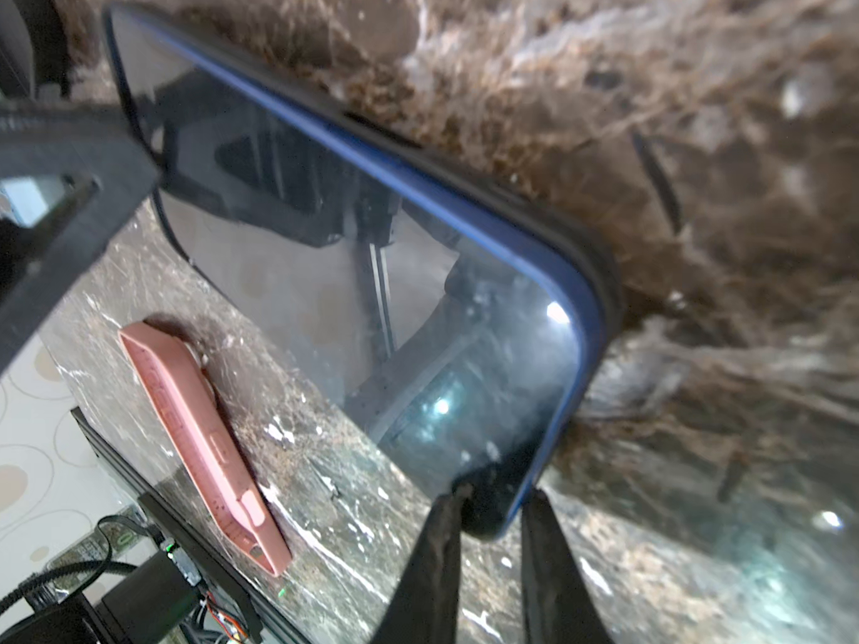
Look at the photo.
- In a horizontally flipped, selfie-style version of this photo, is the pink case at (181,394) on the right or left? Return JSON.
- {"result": "right"}
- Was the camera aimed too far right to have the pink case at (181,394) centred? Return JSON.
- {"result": "yes"}
